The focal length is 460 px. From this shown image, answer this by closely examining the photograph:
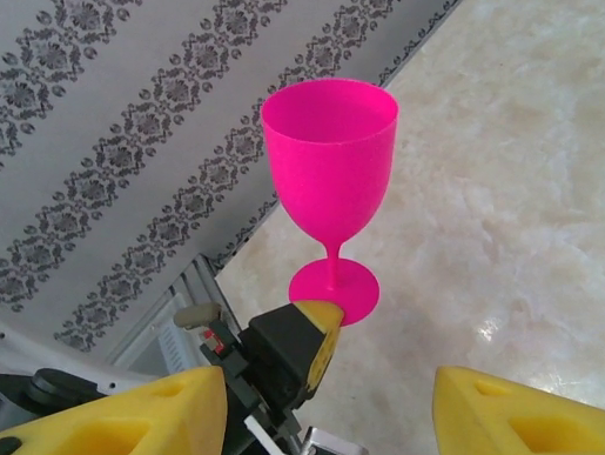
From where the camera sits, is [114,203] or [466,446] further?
[114,203]

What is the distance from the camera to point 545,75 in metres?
0.51

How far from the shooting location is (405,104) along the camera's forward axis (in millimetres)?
635

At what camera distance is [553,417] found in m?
0.07

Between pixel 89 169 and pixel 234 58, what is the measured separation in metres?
0.24

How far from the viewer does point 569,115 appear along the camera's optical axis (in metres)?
0.47

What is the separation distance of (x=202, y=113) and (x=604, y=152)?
0.50 metres

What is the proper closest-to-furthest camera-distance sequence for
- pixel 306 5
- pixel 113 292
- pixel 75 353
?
pixel 75 353, pixel 306 5, pixel 113 292

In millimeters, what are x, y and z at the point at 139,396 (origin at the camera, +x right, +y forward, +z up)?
(-27, 78, -28)

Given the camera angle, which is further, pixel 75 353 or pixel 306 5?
pixel 306 5

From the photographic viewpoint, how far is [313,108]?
0.991 ft

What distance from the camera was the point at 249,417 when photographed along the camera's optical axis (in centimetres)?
29.6

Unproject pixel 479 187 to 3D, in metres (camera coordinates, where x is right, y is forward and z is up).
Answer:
(0.198, 0.504, 0.045)

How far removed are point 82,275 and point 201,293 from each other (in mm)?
174

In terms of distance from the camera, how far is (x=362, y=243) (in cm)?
57.3

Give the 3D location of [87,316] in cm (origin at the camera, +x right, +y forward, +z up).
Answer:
(-33.7, 74.5, -14.0)

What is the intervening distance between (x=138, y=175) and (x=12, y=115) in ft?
0.54

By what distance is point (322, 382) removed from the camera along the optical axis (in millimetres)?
520

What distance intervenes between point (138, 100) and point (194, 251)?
26.5 centimetres

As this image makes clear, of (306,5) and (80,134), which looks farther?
(306,5)

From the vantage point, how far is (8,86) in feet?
1.75

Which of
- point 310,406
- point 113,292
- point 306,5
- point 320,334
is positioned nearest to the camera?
point 320,334

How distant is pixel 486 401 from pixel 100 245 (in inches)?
27.39
